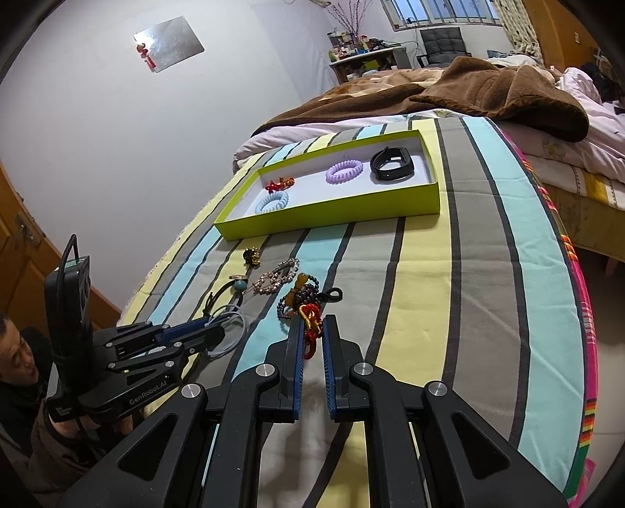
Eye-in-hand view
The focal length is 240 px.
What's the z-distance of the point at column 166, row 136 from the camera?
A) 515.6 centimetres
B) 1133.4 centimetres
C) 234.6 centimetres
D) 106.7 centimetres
D
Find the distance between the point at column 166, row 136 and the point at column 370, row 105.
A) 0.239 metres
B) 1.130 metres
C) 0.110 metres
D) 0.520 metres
B
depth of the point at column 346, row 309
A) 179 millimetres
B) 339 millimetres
A
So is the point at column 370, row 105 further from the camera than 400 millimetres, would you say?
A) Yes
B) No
A
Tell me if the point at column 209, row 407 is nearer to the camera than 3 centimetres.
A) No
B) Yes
A
